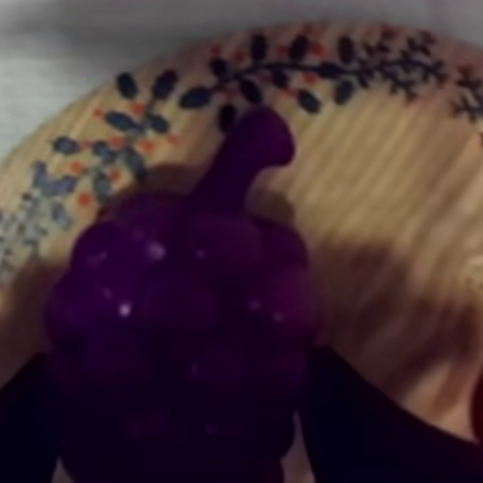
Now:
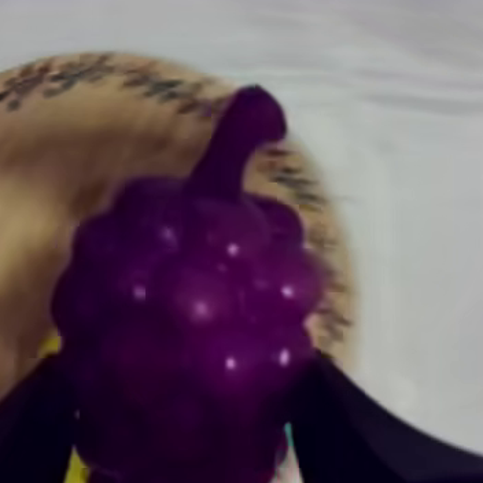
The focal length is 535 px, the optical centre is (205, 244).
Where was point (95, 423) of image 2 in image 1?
on the gripper
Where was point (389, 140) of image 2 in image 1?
out of view
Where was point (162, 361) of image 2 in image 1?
moved
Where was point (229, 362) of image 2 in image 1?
moved
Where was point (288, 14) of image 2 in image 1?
out of view
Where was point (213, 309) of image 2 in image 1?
moved
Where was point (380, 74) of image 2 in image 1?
out of view
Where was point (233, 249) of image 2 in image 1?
moved
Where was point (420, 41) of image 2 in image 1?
out of view
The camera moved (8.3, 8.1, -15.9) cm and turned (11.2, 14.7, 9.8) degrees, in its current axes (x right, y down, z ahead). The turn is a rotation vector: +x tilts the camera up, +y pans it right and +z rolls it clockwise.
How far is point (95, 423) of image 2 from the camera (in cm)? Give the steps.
Same point in image 1: it moves with the camera, so can't triangulate
Depth by eye ≈ 11.2 cm
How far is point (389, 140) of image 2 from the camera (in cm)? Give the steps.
Same point in image 1: out of view, so can't triangulate
Depth by eye ≈ 38.3 cm
